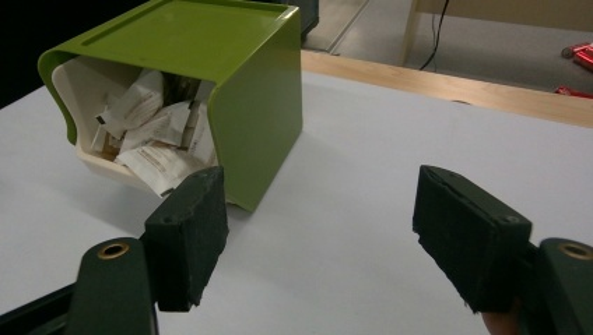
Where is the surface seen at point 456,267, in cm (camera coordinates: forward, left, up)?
(8.0, -4.2, -2.6)

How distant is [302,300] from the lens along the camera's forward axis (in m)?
0.212

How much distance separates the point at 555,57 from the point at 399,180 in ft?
6.907

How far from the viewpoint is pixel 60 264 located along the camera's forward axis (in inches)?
9.41

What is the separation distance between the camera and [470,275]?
0.074m

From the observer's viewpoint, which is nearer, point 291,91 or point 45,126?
point 291,91

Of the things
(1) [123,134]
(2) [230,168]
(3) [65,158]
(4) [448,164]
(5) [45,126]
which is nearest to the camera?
(2) [230,168]

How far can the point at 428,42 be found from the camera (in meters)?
1.830

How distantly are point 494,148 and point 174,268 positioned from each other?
32.9 centimetres

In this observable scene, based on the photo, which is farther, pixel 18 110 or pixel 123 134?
pixel 18 110

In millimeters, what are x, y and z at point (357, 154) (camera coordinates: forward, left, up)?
(306, -62, 13)

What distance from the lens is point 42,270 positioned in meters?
0.237

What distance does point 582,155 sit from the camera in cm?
29.2

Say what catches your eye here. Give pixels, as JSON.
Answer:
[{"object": "green box", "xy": [210, 84]}]

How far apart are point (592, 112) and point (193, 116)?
17.80 inches

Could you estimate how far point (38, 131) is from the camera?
0.353 meters

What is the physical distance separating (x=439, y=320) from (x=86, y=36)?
31.7 cm

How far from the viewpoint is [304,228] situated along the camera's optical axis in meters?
0.251
